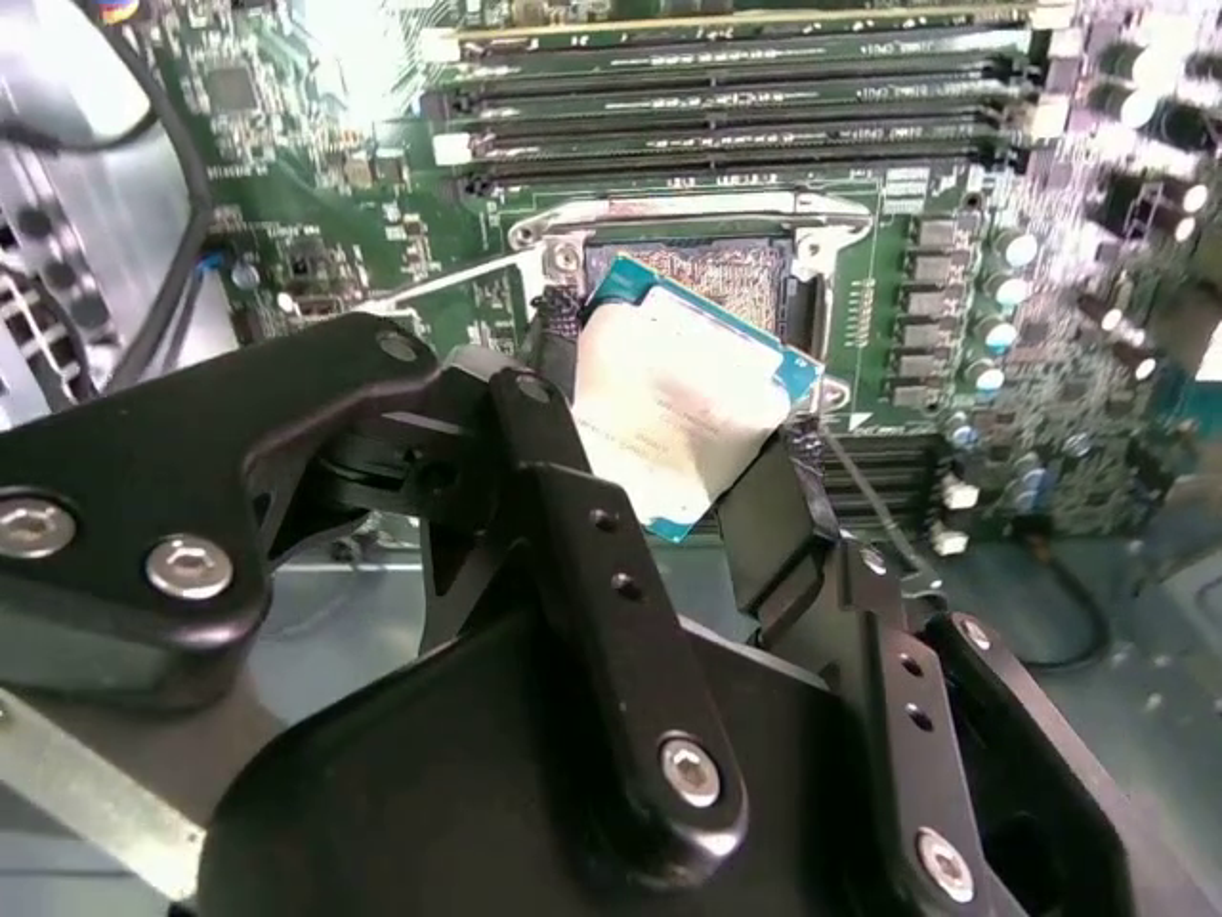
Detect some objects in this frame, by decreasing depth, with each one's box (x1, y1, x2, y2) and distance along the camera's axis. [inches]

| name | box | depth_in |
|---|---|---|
| silver cylindrical capacitor | [939, 411, 980, 449] | 9.5 |
| black cable | [1020, 550, 1115, 674] | 9.1 |
| silver cylindrical capacitor | [962, 353, 1004, 395] | 9.0 |
| silver cylindrical capacitor | [974, 313, 1020, 355] | 8.7 |
| silver cylindrical capacitor | [981, 271, 1031, 313] | 8.4 |
| green motherboard | [153, 0, 1201, 533] | 8.2 |
| silver cylindrical capacitor | [991, 229, 1041, 269] | 8.2 |
| black RAM slot | [460, 141, 1010, 197] | 7.9 |
| black RAM slot | [477, 97, 985, 143] | 7.7 |
| black RAM slot | [472, 113, 997, 162] | 7.7 |
| black cable | [86, 11, 212, 392] | 7.6 |
| silver cylindrical capacitor | [1090, 84, 1159, 130] | 7.3 |
| silver cylindrical capacitor | [1102, 42, 1184, 92] | 7.2 |

